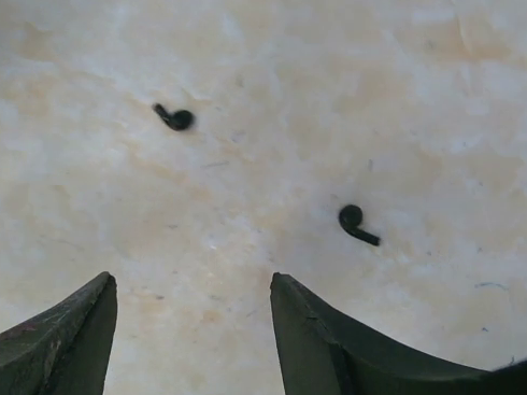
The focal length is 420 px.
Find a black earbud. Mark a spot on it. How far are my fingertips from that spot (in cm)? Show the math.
Where the fingertips would meet: at (196, 280), depth ≈ 14.9 cm
Black earbud: at (350, 214), depth ≈ 27.4 cm
Ahead = object depth − fingertip depth = 27.4 − 14.9 = 12.5 cm
Right of the fingertips ≈ 9.6 cm
Down from the fingertips ≈ -2.6 cm
Total distance = √(ahead² + right² + down²) = √(12.5² + 9.6² + (-2.6)²) = 16.0 cm
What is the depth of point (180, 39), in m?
0.308
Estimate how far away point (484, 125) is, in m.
0.256
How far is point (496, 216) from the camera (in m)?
0.256
